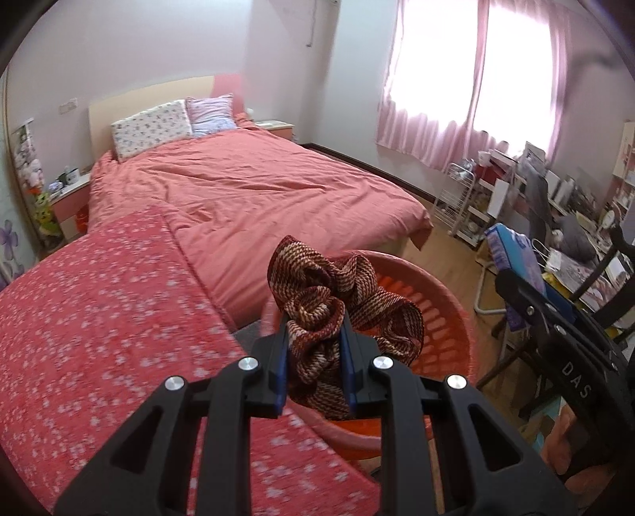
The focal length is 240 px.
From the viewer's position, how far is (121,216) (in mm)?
789

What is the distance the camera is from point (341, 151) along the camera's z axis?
8.980 ft

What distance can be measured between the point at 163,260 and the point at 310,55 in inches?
119.98

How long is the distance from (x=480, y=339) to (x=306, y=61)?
313.9 centimetres

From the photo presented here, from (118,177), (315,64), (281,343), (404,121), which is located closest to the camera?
(281,343)

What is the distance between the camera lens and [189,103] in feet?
5.13

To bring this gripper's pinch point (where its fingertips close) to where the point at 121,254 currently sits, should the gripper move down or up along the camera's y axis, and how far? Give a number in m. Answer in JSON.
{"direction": "up", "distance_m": 0.044}

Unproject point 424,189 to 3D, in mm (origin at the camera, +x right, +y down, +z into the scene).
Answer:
(1082, -713, 2227)

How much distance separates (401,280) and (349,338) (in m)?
0.30

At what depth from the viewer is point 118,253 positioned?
29.3 centimetres

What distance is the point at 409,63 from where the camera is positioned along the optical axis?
5.339ft

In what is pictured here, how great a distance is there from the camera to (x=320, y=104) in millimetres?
2614

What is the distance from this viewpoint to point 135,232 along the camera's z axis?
1.098 ft

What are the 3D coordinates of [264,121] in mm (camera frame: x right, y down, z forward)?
(-568, -1500, 2291)

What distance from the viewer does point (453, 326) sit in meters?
0.30

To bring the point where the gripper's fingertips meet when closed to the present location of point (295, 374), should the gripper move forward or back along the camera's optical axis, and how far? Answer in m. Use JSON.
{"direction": "back", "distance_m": 0.037}

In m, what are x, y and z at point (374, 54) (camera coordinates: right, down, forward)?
(0.612, -2.163, 1.840)

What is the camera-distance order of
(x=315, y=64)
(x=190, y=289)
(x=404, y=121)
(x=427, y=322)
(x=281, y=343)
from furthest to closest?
(x=315, y=64) > (x=404, y=121) > (x=427, y=322) > (x=190, y=289) > (x=281, y=343)

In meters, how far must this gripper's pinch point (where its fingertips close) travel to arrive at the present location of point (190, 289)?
0.20

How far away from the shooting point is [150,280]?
0.27 metres

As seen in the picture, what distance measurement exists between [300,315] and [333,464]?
0.494ft

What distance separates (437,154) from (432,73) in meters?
0.81

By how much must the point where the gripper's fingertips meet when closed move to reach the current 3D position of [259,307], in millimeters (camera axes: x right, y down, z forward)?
(-150, 88, 493)

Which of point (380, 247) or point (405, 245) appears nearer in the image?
point (380, 247)

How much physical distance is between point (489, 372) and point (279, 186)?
131.4 cm

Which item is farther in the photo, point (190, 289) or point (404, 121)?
point (404, 121)

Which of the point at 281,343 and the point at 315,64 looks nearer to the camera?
the point at 281,343
